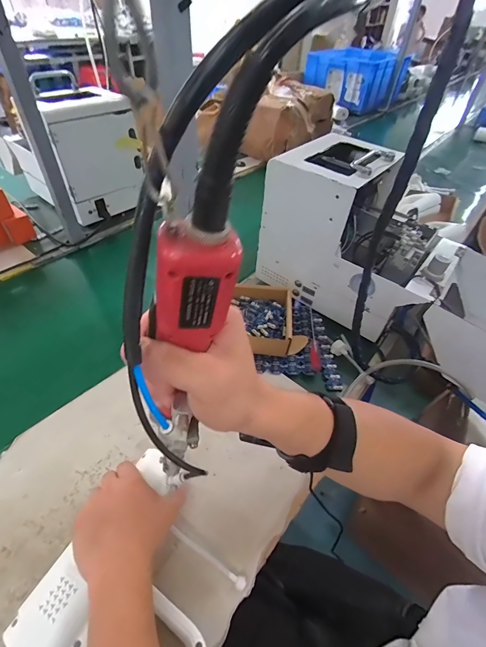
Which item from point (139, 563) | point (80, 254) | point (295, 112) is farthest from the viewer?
point (295, 112)

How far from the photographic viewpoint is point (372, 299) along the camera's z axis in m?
0.577

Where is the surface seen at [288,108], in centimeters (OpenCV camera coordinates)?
(15.6, -74.0, 109.7)

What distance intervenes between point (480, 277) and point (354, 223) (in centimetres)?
28.6

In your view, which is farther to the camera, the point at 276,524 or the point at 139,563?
the point at 276,524

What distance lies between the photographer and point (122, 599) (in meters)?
0.281

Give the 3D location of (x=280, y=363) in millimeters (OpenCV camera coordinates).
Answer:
(69, 74, 585)

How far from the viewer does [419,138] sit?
276 millimetres

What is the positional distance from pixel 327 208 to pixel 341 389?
1.019 feet

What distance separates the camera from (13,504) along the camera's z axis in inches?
16.03

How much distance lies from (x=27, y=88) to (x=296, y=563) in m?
0.966

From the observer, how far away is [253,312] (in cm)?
62.6

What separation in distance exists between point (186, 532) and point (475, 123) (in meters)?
2.549

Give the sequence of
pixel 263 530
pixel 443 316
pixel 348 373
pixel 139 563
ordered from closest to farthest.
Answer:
pixel 139 563
pixel 263 530
pixel 443 316
pixel 348 373

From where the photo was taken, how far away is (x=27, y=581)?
14.20 inches

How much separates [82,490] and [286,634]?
1.110 feet

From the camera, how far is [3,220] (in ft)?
2.542

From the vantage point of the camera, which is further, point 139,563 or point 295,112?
point 295,112

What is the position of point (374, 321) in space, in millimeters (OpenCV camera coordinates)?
(248, -4, 603)

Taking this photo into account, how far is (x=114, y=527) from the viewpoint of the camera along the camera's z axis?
0.324 m

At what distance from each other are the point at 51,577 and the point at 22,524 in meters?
0.115

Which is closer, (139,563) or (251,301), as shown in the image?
(139,563)

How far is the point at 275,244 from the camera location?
0.647 m
